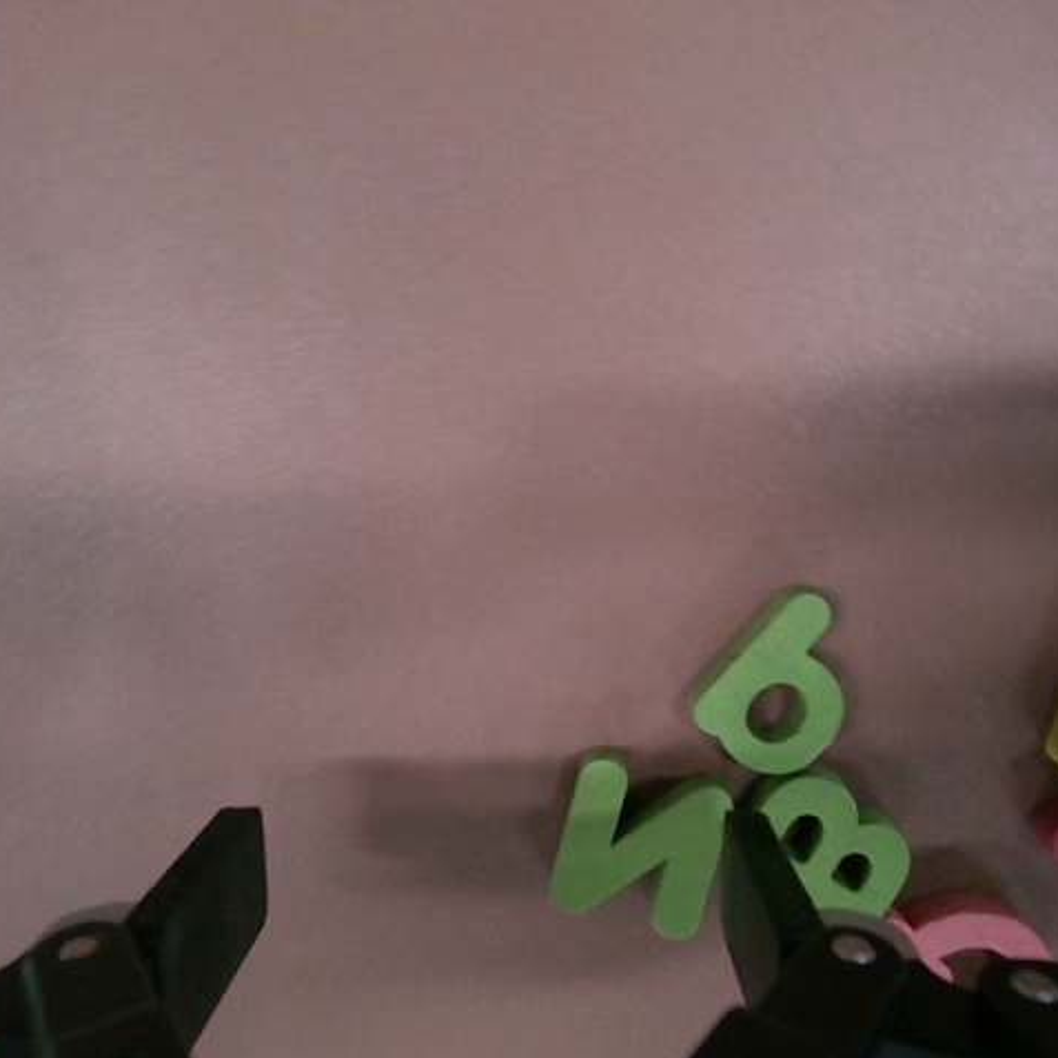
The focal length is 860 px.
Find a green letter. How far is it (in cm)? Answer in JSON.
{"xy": [768, 655], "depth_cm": 15.7}
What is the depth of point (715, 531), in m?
0.162
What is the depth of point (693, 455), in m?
0.160
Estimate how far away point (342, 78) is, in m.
0.153
